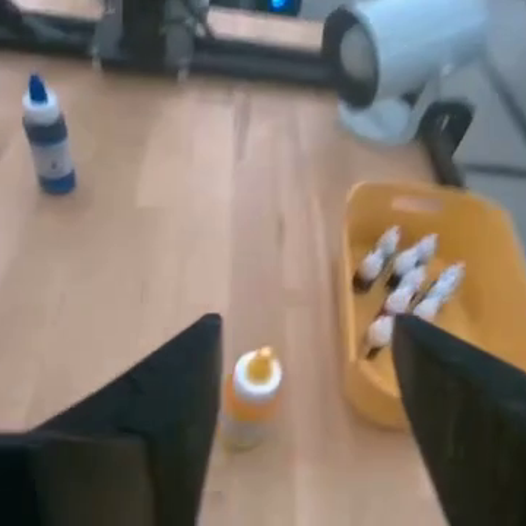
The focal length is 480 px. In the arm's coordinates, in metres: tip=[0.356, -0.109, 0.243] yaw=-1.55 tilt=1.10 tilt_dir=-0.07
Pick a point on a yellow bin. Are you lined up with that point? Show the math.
Yellow bin: pixel (475, 316)
Going straight down, the gripper lands: below the picture
Gap right in the picture ≈ 0.225 m
Gap up in the picture ≈ 0.180 m
Picture right, in the arm's axes = (cos(yaw), sin(yaw)) = (cos(-1.55), sin(-1.55)) = (0.021, -1.000)
Picture up, in the arm's axes = (-sin(yaw), cos(yaw)) = (1.000, 0.021)
Move = gap right × picture right + gap up × picture up = 0.225 × (0.021, -1.000) + 0.180 × (1.000, 0.021) = (0.185, -0.221) m
Goal = tip + move = (0.356, -0.109) + (0.185, -0.221) = (0.541, -0.330) m
Length of the move = √(0.185² + (-0.221)²) = 0.288 m
Lined up (within 0.02 m)? 0.288 ≥ 0.02, so no
